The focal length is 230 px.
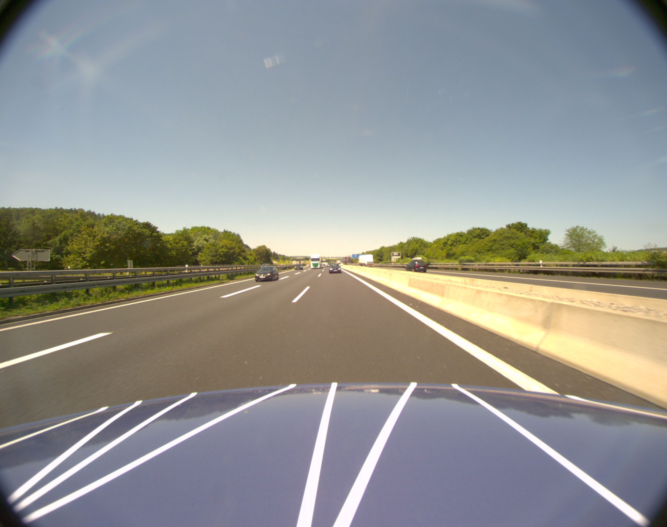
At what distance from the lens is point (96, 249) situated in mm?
35491

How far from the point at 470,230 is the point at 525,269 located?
63.2 metres

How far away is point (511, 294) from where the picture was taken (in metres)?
7.45

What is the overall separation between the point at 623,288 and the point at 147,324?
67.4 feet

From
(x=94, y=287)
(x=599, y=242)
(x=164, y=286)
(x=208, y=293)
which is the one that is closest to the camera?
(x=94, y=287)

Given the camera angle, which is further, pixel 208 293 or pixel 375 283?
pixel 375 283

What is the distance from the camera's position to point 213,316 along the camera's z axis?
787 cm

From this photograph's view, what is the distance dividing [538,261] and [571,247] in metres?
54.6

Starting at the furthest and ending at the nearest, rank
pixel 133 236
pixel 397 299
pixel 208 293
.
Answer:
pixel 133 236 > pixel 208 293 > pixel 397 299

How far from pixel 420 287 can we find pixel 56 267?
11787cm

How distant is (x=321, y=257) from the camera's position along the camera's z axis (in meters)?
67.6

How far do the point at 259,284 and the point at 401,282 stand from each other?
12278mm

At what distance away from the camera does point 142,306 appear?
10.5 m

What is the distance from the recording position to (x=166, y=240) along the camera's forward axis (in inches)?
1801

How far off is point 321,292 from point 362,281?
6.75 meters

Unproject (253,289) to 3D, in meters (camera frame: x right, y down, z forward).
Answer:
(-5.66, 1.58, 16.25)

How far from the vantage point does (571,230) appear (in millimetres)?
58817

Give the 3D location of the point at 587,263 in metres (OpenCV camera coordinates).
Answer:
(18.84, -0.17, 17.45)

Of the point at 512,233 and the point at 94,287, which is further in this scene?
the point at 512,233

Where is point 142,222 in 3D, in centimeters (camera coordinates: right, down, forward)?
(-3385, -773, 4126)

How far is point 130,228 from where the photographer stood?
126 feet

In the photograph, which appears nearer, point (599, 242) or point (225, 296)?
point (225, 296)

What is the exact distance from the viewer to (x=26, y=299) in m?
8.71
